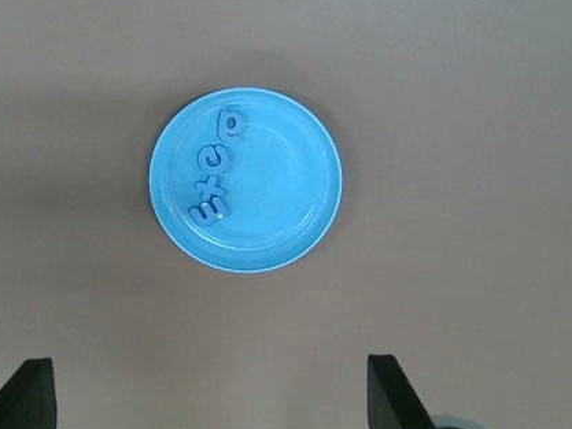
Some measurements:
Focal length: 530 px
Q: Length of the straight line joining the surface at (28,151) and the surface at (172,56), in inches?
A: About 7.4 inches
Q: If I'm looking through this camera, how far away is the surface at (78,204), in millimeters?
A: About 566 millimeters
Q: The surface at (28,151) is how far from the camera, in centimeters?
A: About 54.4 centimeters
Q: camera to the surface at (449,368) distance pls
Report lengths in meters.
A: About 0.652 meters
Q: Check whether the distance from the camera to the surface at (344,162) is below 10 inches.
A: No
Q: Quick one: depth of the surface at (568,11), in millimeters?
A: About 523 millimeters
